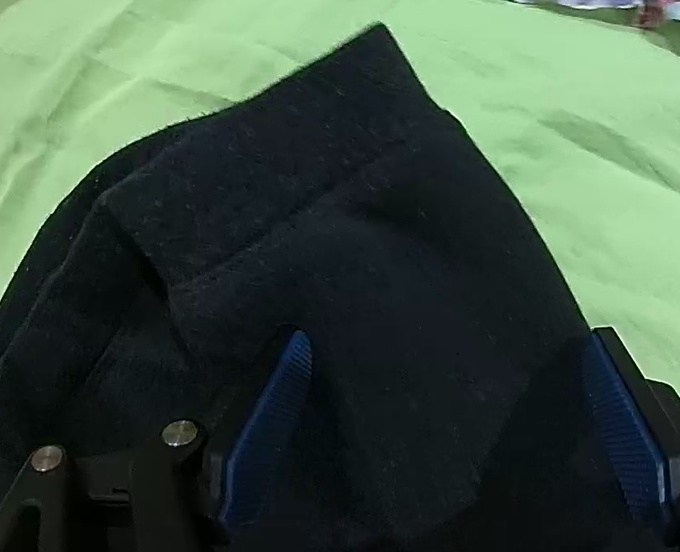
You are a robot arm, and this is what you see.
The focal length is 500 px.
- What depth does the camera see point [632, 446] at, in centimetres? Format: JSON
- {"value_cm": 7.3}
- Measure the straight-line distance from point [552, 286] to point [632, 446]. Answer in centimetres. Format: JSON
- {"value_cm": 5.7}
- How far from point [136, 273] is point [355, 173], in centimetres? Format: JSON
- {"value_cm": 7.5}
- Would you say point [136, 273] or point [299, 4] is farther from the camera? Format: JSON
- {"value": "point [299, 4]"}
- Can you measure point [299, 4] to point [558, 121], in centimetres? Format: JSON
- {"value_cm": 11.6}
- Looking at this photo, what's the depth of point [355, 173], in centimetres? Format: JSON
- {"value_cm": 12.9}
